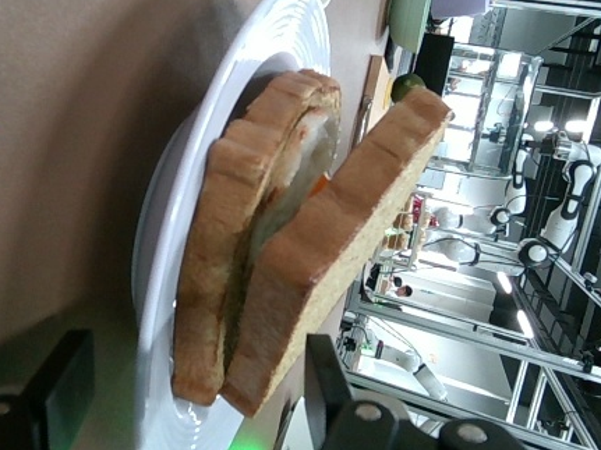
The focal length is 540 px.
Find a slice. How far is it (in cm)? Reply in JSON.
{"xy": [307, 264], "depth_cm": 16.2}
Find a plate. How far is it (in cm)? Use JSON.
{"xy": [183, 438], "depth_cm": 20.1}
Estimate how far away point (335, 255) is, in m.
0.17
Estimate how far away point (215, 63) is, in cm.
23.7
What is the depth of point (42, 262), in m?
0.15
